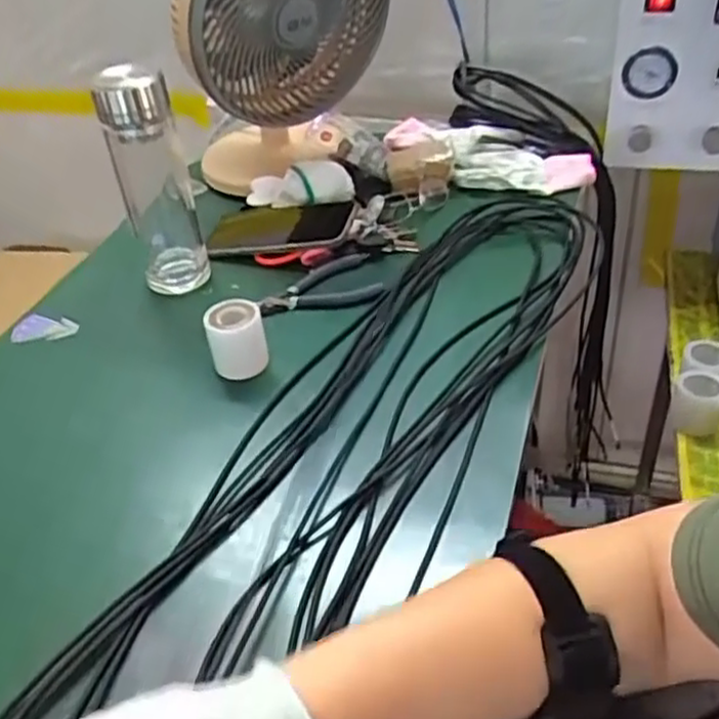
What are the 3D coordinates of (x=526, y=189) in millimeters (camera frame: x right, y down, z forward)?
(185, -187, 824)

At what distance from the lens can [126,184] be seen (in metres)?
0.679

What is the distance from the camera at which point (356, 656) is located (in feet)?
1.167

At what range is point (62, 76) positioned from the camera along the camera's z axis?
4.350 feet

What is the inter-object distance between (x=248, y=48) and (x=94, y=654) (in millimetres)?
529

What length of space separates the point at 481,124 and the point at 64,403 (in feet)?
1.934

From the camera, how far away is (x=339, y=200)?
809mm

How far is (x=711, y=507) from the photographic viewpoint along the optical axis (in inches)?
14.39

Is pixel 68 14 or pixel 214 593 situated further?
pixel 68 14

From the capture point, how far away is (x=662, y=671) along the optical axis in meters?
0.380

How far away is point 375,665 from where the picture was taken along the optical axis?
35.6cm

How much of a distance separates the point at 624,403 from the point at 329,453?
39.69 inches

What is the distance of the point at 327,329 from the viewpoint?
0.673m

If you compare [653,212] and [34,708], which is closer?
[34,708]

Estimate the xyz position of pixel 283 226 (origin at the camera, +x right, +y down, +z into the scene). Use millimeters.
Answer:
(-88, -153, 860)

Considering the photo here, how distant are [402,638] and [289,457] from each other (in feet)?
0.687

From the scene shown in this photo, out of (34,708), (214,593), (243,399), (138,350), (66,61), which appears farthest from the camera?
(66,61)

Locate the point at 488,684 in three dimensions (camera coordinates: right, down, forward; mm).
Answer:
(61, 155, 357)

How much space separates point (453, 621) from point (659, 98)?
72.8cm

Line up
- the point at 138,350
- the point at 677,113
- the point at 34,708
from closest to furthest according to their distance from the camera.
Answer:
1. the point at 34,708
2. the point at 138,350
3. the point at 677,113

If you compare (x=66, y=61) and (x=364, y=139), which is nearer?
(x=364, y=139)

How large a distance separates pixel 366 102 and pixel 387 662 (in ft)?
2.960

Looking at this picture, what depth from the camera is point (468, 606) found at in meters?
0.366
